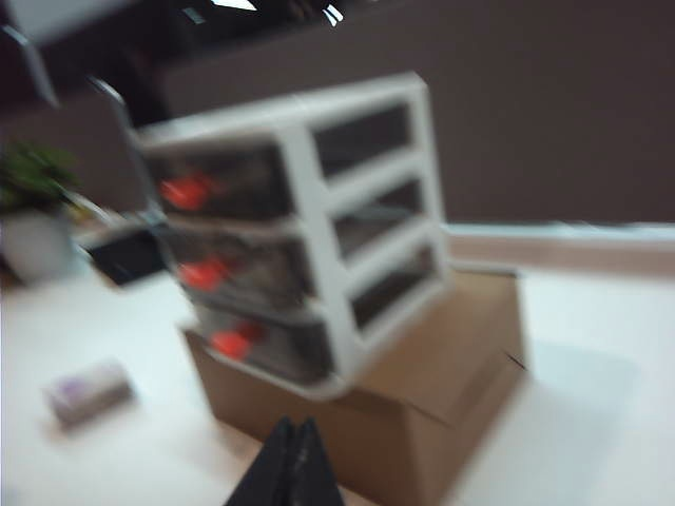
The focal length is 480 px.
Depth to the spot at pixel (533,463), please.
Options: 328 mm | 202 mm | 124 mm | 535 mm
328 mm
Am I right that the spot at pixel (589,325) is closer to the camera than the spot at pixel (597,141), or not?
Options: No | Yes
Yes
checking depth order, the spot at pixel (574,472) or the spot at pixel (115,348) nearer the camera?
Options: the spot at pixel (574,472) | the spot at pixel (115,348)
the spot at pixel (574,472)
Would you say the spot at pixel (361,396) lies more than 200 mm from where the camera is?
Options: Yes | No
Yes
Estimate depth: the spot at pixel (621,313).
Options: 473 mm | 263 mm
473 mm
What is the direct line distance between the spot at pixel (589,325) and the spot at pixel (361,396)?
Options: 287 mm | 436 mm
287 mm
